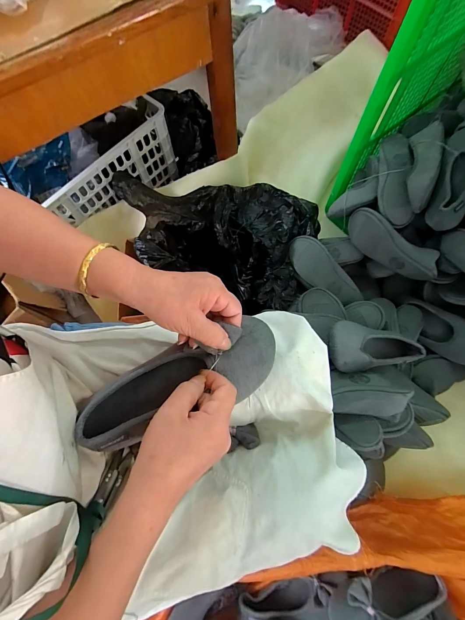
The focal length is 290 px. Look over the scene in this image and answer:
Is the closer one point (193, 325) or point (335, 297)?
point (193, 325)

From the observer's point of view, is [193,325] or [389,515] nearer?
[193,325]

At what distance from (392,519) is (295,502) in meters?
0.431

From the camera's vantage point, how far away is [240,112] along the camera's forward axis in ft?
3.437

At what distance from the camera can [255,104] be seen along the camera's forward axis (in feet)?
3.431

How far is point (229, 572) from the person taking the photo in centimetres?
30.8

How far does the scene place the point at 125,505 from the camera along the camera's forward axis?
0.736 ft

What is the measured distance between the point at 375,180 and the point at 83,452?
0.799 m

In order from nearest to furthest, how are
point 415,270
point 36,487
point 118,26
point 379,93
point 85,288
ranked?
point 36,487 → point 85,288 → point 118,26 → point 379,93 → point 415,270

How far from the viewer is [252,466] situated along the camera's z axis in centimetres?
34.7

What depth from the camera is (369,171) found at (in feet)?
2.454

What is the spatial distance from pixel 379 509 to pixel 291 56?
4.679 ft

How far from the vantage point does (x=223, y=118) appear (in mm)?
658

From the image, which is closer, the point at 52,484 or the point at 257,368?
the point at 52,484

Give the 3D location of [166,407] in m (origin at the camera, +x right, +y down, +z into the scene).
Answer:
(-0.060, 0.088, 0.261)

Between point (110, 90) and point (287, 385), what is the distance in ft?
1.776

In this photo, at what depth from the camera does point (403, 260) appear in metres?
0.678

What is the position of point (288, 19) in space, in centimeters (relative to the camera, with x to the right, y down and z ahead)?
(20.2, -104.8, 103.7)

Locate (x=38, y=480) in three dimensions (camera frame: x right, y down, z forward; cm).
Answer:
(-15.0, 13.2, 22.1)

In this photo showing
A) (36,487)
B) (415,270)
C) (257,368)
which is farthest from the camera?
(415,270)

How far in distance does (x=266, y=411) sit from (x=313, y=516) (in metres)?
0.119

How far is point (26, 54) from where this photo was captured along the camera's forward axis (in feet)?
1.254

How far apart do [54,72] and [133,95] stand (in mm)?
124
